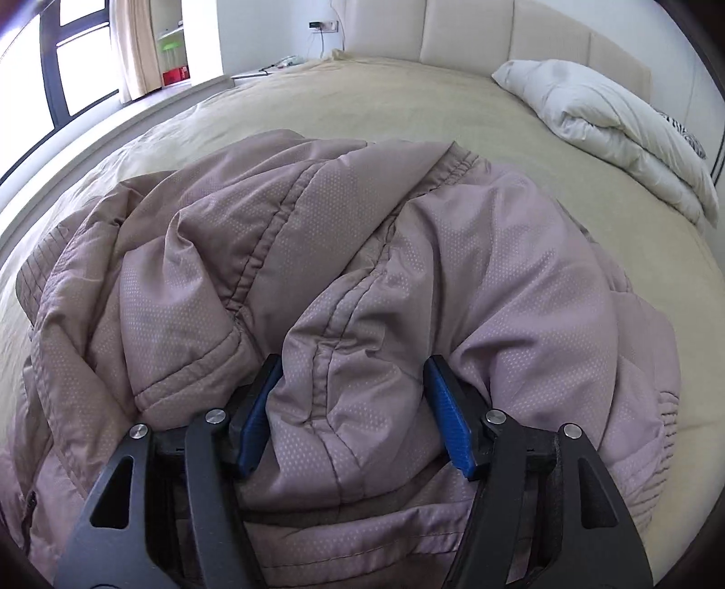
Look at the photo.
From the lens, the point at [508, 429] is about 2.5 inches away.
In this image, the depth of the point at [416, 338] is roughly 4.0 inches.
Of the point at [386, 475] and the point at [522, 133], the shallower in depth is the point at [386, 475].
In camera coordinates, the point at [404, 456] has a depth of 3.3 inches.
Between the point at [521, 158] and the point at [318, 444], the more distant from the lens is the point at [521, 158].
